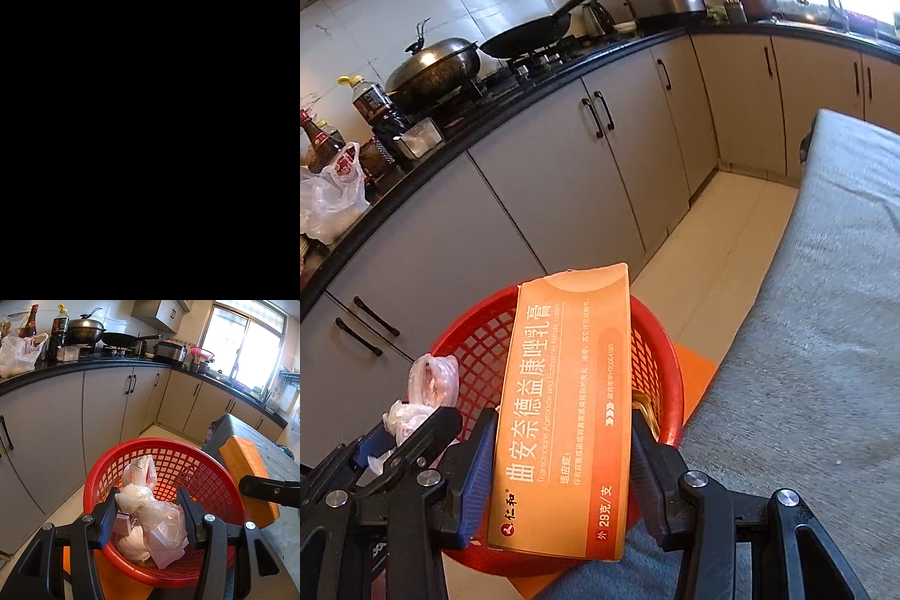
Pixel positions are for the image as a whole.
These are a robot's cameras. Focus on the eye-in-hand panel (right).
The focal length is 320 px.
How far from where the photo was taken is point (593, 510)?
82 mm

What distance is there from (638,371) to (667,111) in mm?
1130

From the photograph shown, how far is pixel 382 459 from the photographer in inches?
5.80

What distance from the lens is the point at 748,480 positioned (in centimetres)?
11.9

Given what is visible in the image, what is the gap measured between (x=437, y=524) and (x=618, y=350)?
0.077 metres

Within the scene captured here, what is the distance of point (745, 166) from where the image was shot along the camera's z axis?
1377mm

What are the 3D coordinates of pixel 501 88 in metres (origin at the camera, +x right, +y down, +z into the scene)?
(-0.245, -0.593, 0.718)

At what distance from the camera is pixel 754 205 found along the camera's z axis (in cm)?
127.3

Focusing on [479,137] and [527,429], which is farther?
[479,137]

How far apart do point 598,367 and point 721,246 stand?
3.951ft

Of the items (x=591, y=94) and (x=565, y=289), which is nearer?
(x=565, y=289)

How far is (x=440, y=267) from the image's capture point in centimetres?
60.4

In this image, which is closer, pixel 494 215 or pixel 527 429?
pixel 527 429

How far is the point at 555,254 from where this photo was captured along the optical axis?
84.8 cm

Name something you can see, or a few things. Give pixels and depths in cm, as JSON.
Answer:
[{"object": "orange box", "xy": [565, 417], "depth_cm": 9.8}]

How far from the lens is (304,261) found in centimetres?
48.2

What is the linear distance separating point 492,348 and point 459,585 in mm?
921

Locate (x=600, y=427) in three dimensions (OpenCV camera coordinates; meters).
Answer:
(0.001, 0.040, 0.095)
